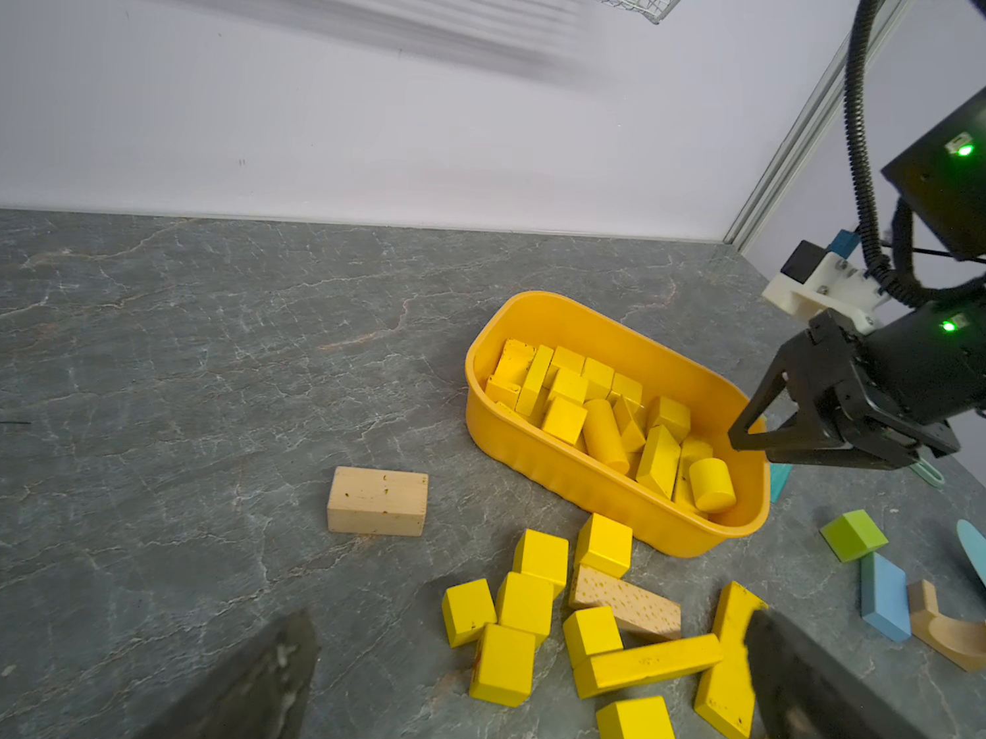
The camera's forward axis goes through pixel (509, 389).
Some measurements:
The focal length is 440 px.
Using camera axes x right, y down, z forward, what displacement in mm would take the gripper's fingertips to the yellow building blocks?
62, 119, 137
